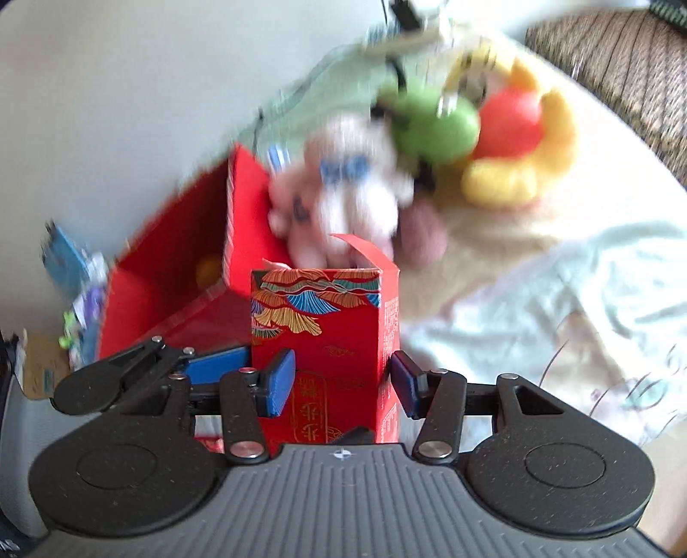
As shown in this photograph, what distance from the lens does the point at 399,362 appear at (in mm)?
122

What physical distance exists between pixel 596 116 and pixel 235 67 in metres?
0.67

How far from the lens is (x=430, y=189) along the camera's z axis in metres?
0.25

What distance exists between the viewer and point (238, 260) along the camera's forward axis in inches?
9.64

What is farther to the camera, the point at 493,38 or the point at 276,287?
the point at 493,38

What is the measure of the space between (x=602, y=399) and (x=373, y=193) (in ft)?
0.77

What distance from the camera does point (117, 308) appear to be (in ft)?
1.29

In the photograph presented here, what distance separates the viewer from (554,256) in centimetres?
22.4

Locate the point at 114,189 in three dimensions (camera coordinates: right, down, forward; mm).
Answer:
(-654, -252, 719)

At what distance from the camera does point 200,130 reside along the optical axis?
2.193 feet

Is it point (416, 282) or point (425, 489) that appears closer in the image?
point (425, 489)

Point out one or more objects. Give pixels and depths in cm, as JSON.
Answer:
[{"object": "pale cloth", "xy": [558, 279], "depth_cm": 21.5}, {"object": "big red box", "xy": [172, 283], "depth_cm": 48.6}]

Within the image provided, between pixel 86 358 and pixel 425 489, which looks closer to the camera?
pixel 425 489

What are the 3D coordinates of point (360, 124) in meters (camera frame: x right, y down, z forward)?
(0.013, -0.125, 0.239)

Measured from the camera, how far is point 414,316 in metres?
0.27

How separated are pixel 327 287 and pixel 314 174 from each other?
6.11 inches

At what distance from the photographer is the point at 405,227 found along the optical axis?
267 mm

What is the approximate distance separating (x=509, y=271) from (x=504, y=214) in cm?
5.7
